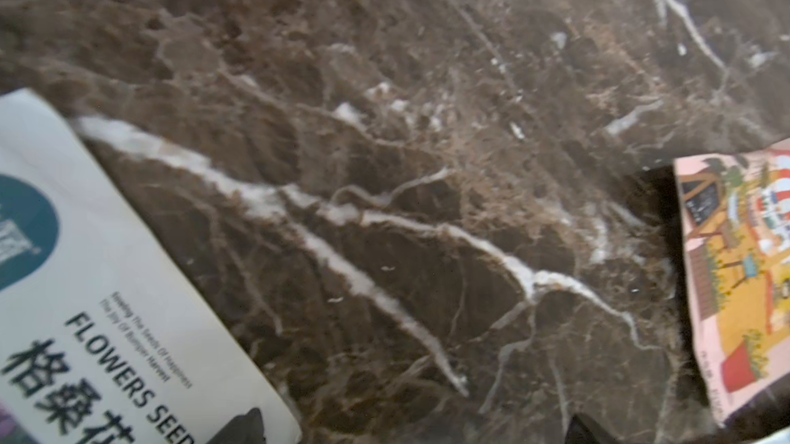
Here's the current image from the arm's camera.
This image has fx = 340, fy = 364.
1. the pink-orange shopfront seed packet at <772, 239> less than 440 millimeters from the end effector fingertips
yes
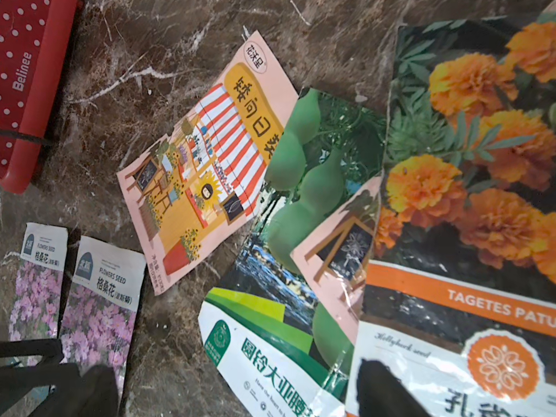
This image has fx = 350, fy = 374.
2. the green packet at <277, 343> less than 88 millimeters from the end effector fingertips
no
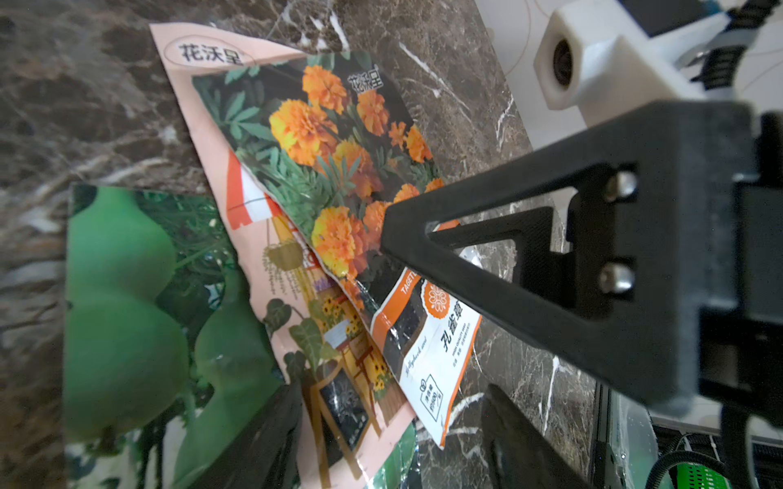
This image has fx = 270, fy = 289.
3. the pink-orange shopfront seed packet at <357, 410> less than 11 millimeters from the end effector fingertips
no
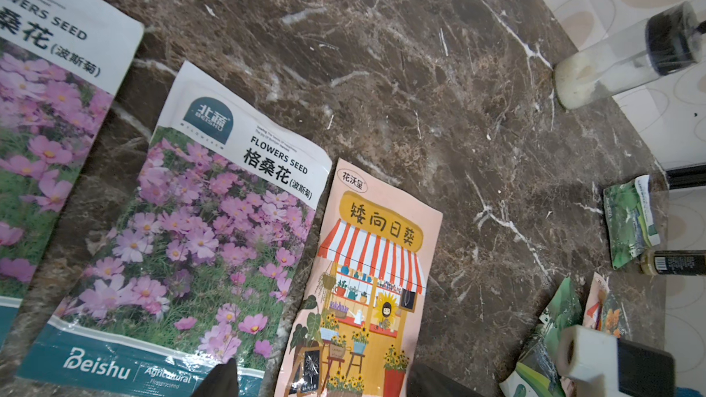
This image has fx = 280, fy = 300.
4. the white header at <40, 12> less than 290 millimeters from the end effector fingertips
yes
